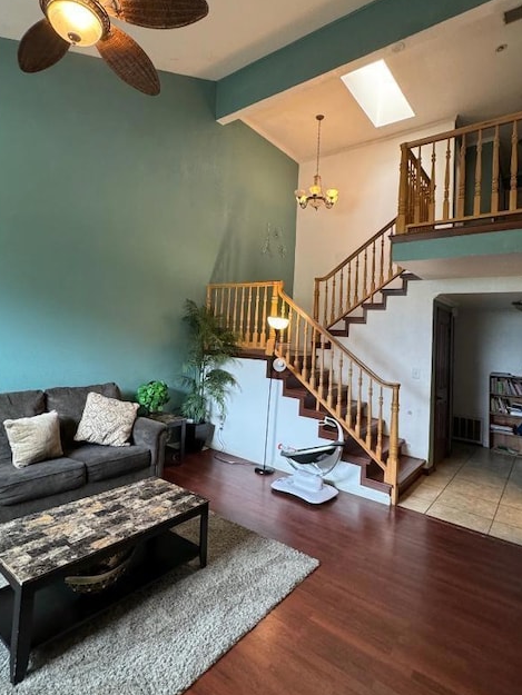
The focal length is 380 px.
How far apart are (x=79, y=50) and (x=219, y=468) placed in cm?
474

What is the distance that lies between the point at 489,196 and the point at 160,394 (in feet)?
18.6

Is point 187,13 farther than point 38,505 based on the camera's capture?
No

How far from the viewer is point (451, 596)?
2562 millimetres

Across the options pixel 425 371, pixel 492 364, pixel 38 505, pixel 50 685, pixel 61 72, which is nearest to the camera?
pixel 50 685

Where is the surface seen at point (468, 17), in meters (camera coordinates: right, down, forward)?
(1.70, -2.74, 3.06)

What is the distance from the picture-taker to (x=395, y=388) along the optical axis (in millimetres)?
3806

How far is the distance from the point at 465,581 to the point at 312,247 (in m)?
5.56

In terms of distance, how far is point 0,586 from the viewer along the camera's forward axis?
225 centimetres

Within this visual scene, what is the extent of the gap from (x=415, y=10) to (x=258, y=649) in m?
4.79

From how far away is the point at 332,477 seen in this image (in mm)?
4079

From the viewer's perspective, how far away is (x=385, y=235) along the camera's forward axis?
595 centimetres

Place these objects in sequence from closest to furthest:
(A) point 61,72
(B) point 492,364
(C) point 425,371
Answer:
(A) point 61,72
(C) point 425,371
(B) point 492,364

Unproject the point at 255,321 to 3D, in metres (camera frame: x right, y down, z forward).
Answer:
(-0.09, -0.36, 5.00)

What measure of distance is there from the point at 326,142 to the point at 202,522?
20.9ft

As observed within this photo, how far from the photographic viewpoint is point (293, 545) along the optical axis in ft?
9.61

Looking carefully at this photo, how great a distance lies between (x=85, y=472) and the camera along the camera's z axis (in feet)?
9.88

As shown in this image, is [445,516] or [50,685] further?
[445,516]

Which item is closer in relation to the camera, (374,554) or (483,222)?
(374,554)

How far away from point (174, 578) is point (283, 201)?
20.2ft

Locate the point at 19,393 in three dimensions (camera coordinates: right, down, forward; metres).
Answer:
(-2.18, 0.40, 3.28)

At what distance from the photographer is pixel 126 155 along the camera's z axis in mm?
4133

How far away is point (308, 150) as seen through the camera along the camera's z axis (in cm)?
682
